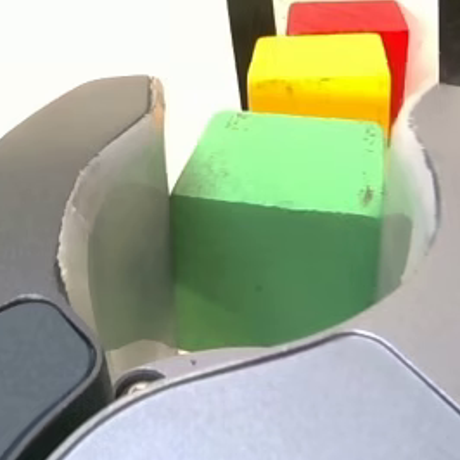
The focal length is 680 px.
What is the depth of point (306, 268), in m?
0.113
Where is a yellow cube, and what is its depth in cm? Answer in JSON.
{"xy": [332, 76], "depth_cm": 19.5}
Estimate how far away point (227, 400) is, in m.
0.058
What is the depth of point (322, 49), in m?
0.214
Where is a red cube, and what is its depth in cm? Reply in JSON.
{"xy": [310, 16], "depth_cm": 24.6}
